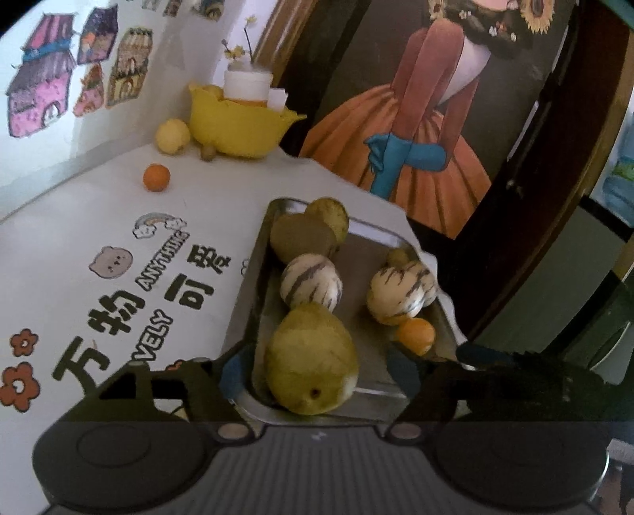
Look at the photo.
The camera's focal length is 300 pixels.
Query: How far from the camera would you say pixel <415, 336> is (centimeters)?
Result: ~22.5 centimeters.
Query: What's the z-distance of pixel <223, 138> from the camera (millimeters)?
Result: ~412 millimeters.
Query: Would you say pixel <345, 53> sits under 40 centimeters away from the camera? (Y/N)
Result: N.
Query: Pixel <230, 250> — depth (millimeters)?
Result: ~262 millimeters.
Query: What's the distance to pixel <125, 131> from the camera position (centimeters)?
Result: ~29.6 centimeters.
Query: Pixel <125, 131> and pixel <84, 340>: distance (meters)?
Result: ~0.308 meters.
